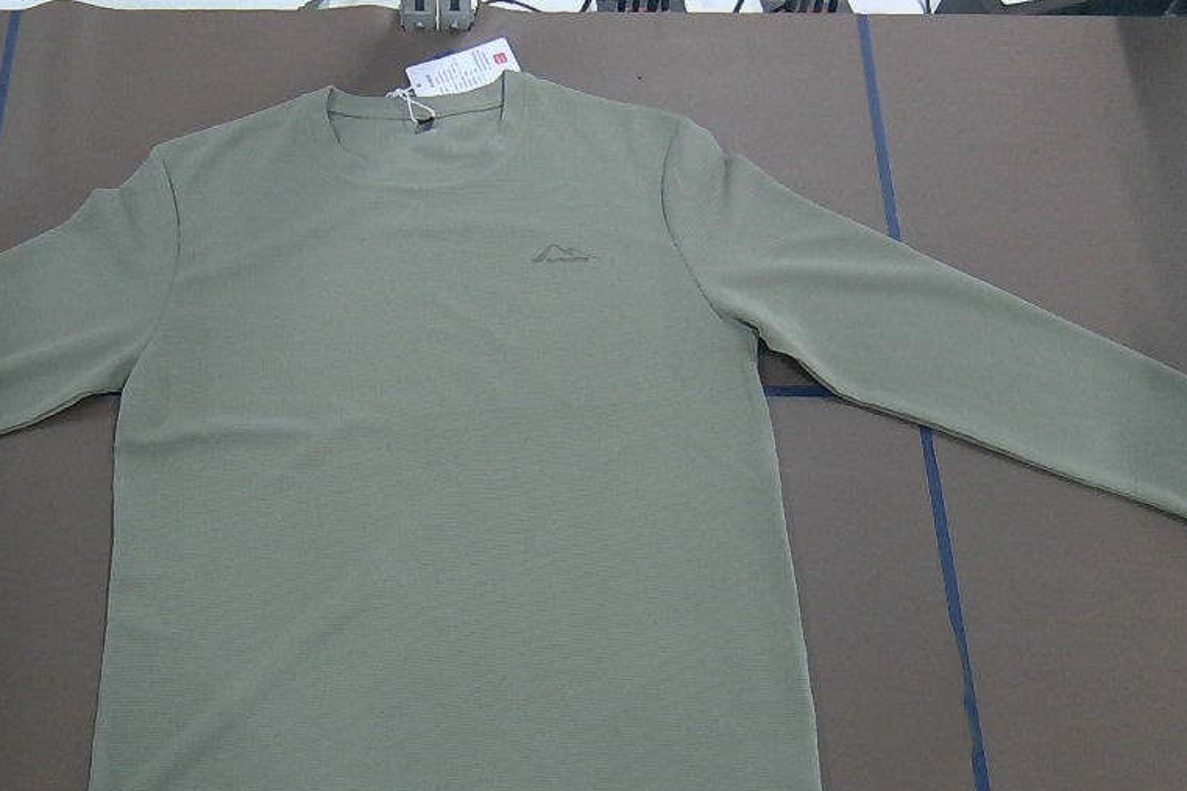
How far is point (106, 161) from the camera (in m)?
0.979
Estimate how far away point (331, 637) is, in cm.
82.2
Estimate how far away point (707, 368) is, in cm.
90.3
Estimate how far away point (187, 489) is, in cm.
86.4
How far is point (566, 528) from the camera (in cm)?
85.5
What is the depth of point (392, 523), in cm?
85.2
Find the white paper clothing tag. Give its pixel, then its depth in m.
(485, 61), 1.020 m
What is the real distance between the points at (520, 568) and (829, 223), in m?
0.422
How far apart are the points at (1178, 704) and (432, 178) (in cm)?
73.3
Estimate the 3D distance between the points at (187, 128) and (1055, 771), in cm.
88.8
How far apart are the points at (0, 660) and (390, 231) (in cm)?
47.4
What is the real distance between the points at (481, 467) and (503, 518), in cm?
4.5
